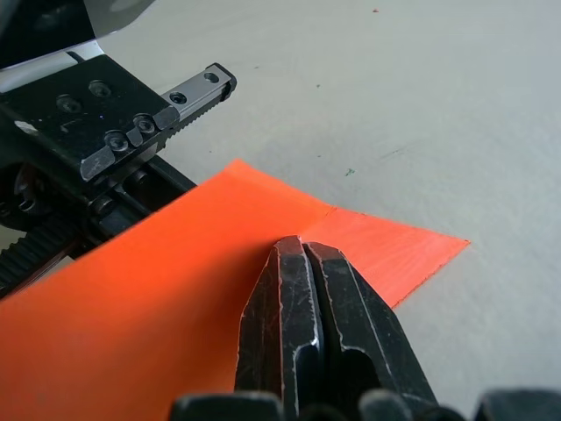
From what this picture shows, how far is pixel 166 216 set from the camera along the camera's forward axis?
0.103 meters

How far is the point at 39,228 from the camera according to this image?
0.094 m

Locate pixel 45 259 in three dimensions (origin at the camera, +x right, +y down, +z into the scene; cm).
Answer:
(-6.3, 1.4, 9.0)

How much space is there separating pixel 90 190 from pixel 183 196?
27 millimetres

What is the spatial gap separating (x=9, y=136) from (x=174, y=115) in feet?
0.132

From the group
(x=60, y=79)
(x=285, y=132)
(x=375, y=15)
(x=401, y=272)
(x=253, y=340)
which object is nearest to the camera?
(x=253, y=340)

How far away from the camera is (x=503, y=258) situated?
0.123 metres

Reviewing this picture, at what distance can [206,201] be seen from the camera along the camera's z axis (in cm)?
10.9

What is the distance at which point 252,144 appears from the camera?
0.188m

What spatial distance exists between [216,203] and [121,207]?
28 millimetres

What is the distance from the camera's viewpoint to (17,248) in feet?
0.294

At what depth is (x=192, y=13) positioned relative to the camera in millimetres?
295

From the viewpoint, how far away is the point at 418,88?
0.605 feet

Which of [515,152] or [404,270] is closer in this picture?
[404,270]

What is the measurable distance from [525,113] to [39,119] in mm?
191

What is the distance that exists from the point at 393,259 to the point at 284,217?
0.039 meters

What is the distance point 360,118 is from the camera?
0.592ft

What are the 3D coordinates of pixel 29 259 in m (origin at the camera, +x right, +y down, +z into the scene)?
(-0.066, 0.013, 0.089)

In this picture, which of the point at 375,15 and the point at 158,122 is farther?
the point at 375,15

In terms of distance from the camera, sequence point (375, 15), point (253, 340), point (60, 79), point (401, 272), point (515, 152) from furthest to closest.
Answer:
point (375, 15) → point (515, 152) → point (401, 272) → point (60, 79) → point (253, 340)

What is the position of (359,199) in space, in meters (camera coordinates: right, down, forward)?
(0.035, -0.004, 0.153)

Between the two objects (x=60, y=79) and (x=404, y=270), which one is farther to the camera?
(x=404, y=270)

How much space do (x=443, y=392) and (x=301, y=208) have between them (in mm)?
71
